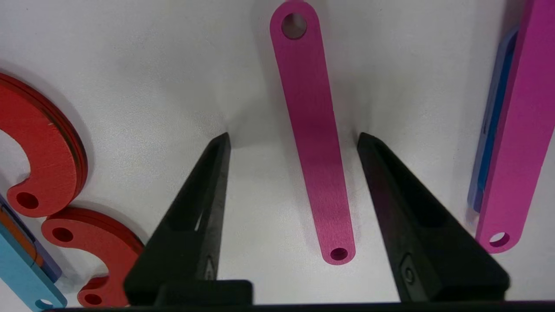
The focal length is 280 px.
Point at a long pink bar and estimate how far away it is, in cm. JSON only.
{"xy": [299, 52], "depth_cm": 10.2}
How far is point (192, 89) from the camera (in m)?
0.12
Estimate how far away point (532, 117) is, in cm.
10.9
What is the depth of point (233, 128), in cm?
12.3
